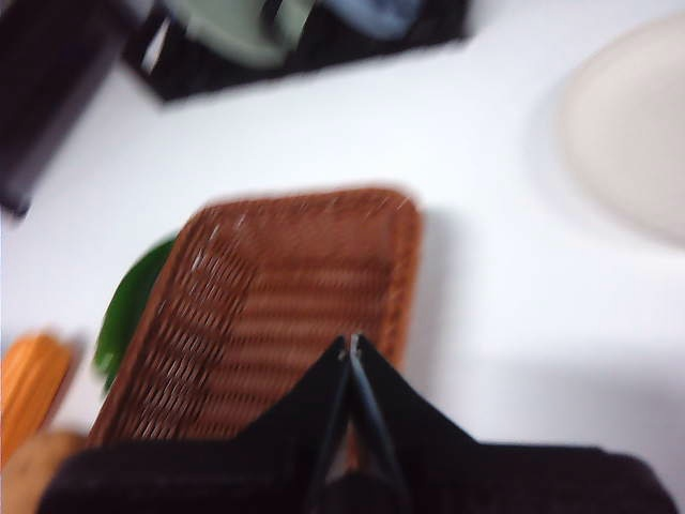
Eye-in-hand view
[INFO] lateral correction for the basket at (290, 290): left
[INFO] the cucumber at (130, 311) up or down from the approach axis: down
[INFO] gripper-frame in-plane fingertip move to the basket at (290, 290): left by 4.6cm, down by 8.8cm
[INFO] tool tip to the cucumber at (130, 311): 29.4cm
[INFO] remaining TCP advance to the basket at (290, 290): 22.3cm
